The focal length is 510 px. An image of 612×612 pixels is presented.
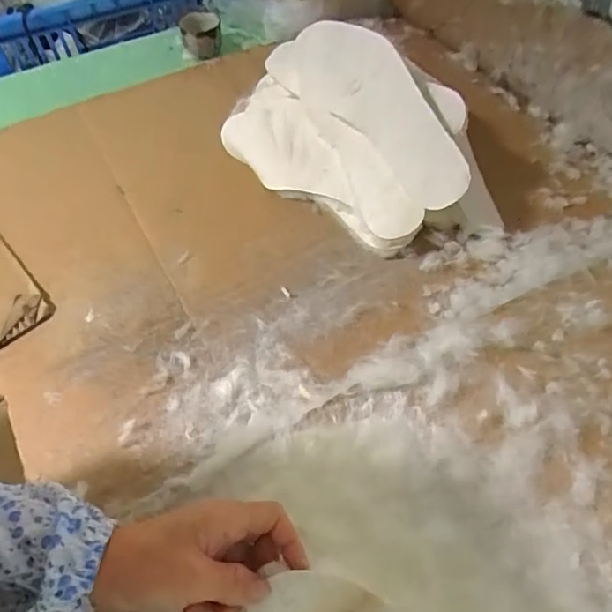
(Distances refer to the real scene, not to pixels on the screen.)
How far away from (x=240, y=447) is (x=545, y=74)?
0.633 meters

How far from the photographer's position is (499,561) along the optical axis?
360mm

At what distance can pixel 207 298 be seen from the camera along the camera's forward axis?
54.0 centimetres

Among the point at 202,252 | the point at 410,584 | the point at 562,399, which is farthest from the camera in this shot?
the point at 202,252

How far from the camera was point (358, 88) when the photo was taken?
0.556 meters

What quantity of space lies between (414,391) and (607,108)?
45.5cm

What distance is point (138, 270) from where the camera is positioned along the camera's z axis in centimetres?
56.4

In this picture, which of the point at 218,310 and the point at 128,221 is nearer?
the point at 218,310

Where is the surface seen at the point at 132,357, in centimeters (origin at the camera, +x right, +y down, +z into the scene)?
(-17.0, 5.1, 50.4)

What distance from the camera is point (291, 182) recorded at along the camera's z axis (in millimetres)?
609

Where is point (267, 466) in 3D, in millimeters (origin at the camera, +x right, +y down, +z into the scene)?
(-30, 128, 408)

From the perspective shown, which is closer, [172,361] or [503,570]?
[503,570]

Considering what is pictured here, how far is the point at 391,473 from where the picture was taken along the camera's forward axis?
0.396 metres

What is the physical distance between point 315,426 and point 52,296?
32.9cm

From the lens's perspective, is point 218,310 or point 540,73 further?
point 540,73

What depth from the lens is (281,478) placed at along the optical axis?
40.1cm

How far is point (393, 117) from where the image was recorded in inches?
21.54

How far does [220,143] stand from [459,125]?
1.001ft

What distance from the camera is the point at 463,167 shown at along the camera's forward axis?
1.689 feet

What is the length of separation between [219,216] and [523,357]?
38.2 cm

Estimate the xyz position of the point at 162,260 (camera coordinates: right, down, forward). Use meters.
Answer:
(-0.159, -0.050, 0.571)

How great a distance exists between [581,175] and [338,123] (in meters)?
0.330

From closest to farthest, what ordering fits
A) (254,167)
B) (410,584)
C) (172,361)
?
1. (410,584)
2. (172,361)
3. (254,167)
